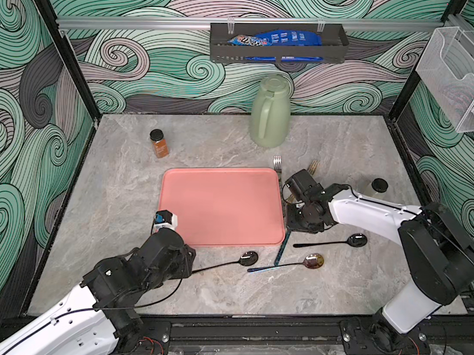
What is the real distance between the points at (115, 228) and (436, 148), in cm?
105.5
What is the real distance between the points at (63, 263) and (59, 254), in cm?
3.6
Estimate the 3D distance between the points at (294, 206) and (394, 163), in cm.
47.6
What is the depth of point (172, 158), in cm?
110.1
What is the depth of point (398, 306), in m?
0.603
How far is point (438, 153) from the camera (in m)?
1.029
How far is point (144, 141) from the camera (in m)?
1.146
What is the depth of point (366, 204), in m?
0.586
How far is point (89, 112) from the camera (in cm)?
122.8
